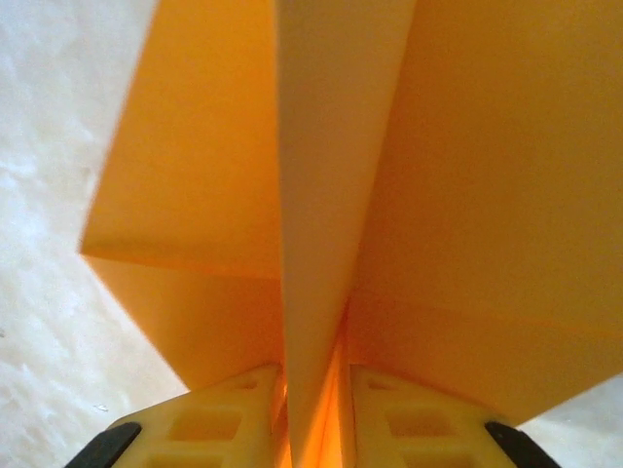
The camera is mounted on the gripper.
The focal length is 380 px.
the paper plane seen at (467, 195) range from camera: 7.6 centimeters.
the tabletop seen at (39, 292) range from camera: 14.5 centimeters.
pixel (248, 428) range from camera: 6.3 centimeters.
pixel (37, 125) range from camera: 11.5 centimeters.
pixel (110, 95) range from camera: 10.1 centimeters.
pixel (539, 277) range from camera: 7.5 centimeters.
